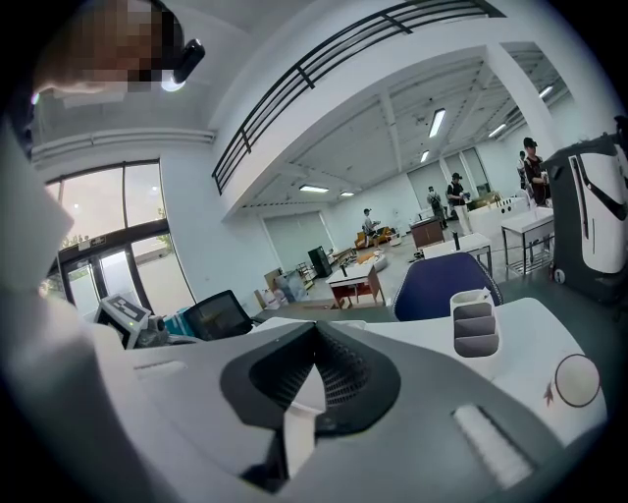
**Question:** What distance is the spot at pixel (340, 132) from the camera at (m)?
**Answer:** About 2.066 m

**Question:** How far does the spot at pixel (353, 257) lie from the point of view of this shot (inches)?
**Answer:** About 212.0 in

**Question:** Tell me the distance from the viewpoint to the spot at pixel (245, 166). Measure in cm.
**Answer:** About 221.6 cm

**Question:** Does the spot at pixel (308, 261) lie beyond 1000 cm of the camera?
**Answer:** Nope

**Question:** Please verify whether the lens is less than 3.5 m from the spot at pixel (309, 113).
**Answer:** Yep

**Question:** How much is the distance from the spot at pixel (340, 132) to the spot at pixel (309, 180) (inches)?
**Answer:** About 66.6 in

